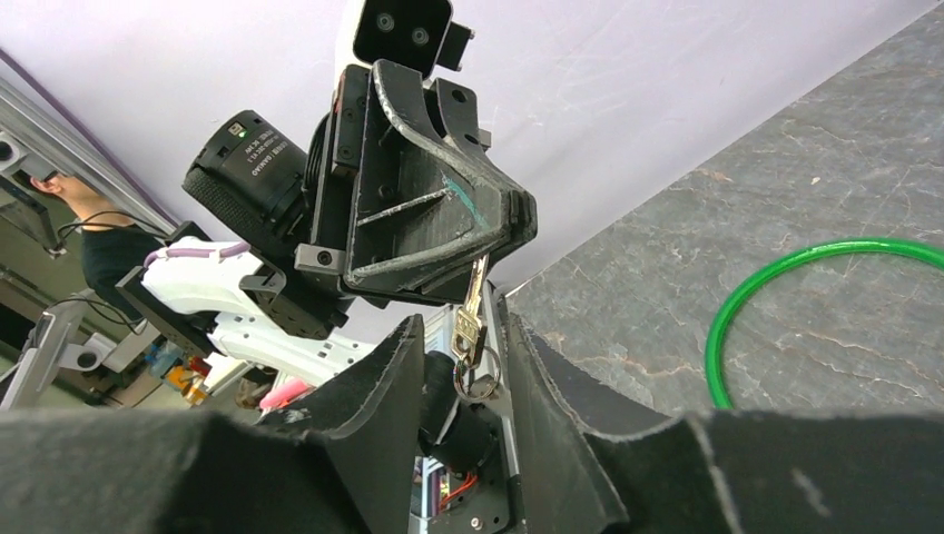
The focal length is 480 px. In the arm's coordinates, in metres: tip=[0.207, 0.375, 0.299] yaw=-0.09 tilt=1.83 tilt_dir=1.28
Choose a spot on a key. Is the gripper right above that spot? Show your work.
Key: pixel (472, 304)
Where the gripper would land: (465, 323)
Gap right in the image ≈ 0.005 m
Gap up in the image ≈ 0.002 m
Image right, in the arm's axes = (cos(yaw), sin(yaw)) = (cos(-0.09), sin(-0.09)) = (0.996, -0.090)
Image up, in the arm's axes = (-sin(yaw), cos(yaw)) = (0.090, 0.996)
Move = gap right × image right + gap up × image up = 0.005 × (0.996, -0.090) + 0.002 × (0.090, 0.996) = (0.005, 0.002) m
New position = tip + move = (0.207, 0.375) + (0.005, 0.002) = (0.212, 0.377) m
Distance to move = √(0.005² + 0.002²) = 0.005 m
Lined up (within 0.02 m)? 0.005 < 0.02, so yes
